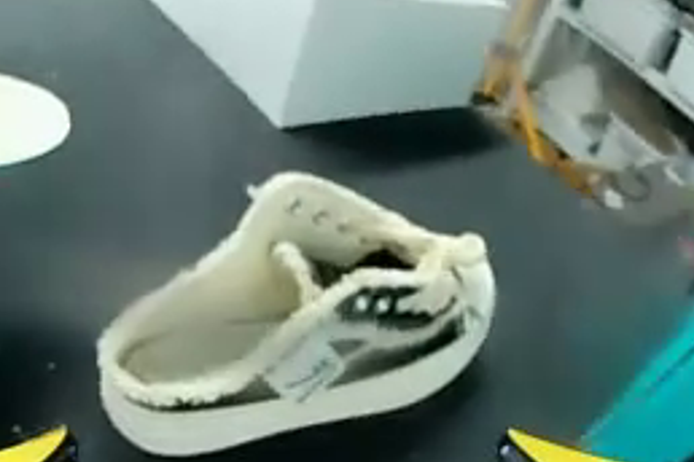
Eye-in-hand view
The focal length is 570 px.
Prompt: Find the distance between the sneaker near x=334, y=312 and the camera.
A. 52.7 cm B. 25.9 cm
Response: B

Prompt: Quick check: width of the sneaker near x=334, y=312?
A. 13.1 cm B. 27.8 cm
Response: A

